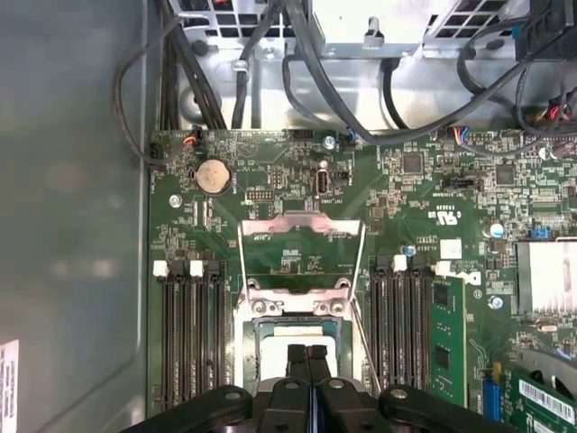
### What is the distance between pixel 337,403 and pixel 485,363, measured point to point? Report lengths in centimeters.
16 centimetres.

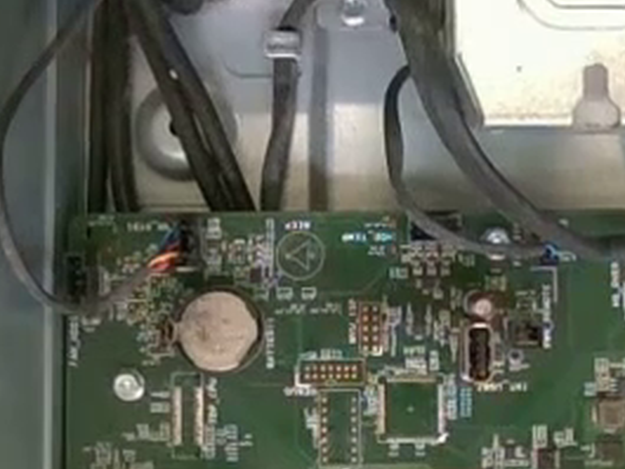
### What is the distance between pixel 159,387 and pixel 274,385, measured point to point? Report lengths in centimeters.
3 centimetres.

